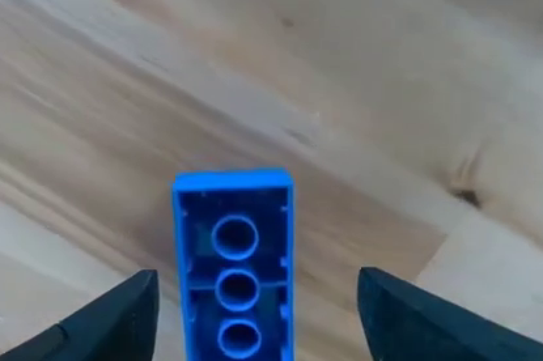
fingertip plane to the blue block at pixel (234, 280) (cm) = 1.5
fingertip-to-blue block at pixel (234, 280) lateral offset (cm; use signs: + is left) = +0.7
